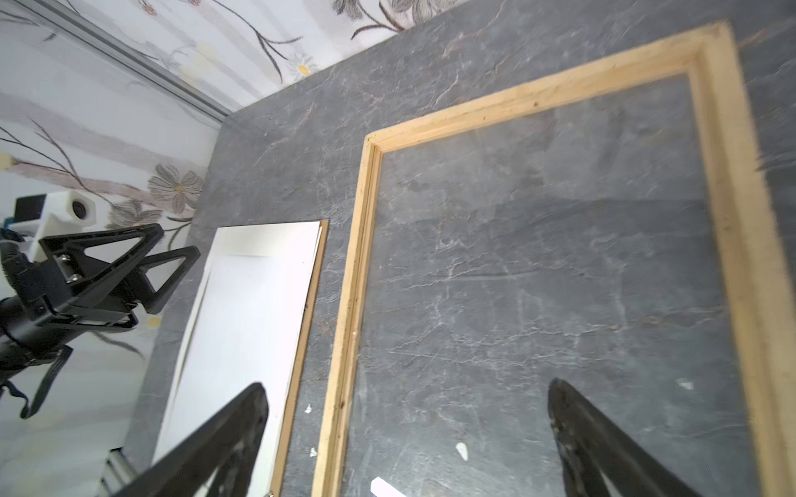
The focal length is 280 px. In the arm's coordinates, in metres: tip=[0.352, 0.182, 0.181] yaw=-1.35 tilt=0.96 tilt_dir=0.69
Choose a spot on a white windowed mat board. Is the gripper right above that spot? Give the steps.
White windowed mat board: at (239, 346)
Spot straight below the gripper: (519, 369)
Offset right in the image ≈ -0.408 m
Offset up in the image ≈ 0.022 m
Image right, in the arm's axes = (cos(yaw), sin(yaw)) = (cos(-1.35), sin(-1.35)) = (0.219, -0.976)
Image up, in the arm's axes = (-sin(yaw), cos(yaw)) = (0.976, 0.219)
Move = offset right · image right + offset up · image up = -0.408 · (0.219, -0.976) + 0.022 · (0.976, 0.219) = (-0.068, 0.403) m
Target = tip + move = (0.352, 0.182) + (-0.068, 0.403) = (0.284, 0.585) m
Distance to move = √((-0.068)² + 0.403²) = 0.409 m
Lined up (within 0.02 m)? 0.409 ≥ 0.02, so no
